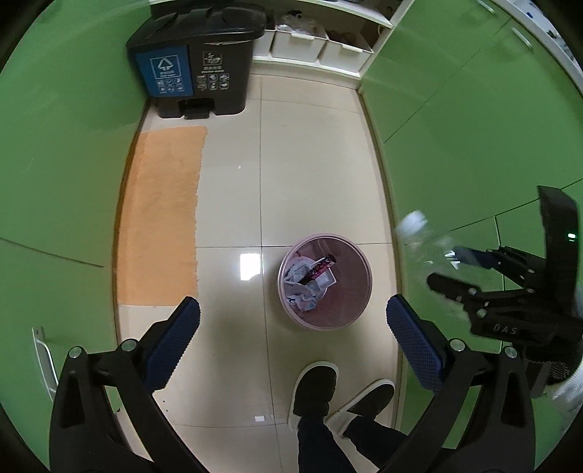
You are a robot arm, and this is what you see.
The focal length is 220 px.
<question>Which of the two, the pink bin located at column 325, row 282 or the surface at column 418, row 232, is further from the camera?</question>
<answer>The pink bin located at column 325, row 282, by depth.</answer>
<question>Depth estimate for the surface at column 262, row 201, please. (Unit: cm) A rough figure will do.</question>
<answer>The surface at column 262, row 201 sits about 69 centimeters away.</answer>
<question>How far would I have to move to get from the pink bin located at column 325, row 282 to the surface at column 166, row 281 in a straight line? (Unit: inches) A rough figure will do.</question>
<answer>Estimated: 18 inches.</answer>
